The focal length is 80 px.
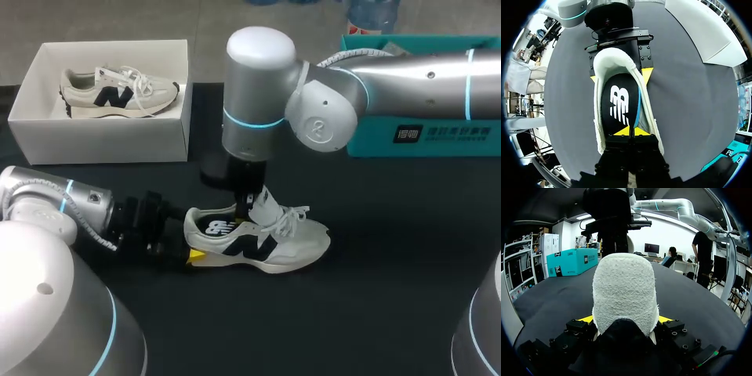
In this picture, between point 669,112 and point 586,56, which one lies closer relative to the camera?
point 669,112

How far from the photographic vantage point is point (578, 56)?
214 millimetres

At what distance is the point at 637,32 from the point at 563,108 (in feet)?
0.982

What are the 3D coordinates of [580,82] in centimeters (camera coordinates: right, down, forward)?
(-15.0, -4.0, 20.2)

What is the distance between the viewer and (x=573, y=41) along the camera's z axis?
0.760 ft

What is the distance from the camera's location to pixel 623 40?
126 mm

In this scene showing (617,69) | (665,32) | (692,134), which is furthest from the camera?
(665,32)

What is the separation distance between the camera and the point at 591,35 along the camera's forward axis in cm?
22.0

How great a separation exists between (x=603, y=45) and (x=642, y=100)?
12.7 centimetres

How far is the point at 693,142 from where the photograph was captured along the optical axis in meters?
0.157

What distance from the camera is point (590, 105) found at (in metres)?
0.192

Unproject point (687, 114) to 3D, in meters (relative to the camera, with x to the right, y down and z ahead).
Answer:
(0.135, 0.045, 0.168)

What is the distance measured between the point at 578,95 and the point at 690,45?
379 mm

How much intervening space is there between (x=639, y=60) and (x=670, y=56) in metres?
0.086

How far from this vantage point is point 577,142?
18.7cm

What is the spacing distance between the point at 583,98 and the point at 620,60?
0.168 meters

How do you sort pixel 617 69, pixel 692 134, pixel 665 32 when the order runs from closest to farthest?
pixel 617 69 → pixel 692 134 → pixel 665 32

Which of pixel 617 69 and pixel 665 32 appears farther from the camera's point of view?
pixel 665 32

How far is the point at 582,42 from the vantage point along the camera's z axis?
0.725ft

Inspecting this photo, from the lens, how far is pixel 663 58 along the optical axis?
0.185 m

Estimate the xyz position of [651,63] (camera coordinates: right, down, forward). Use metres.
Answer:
(0.032, -0.057, 0.130)

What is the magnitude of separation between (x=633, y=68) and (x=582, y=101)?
0.586 ft

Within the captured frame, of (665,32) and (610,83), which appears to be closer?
(610,83)
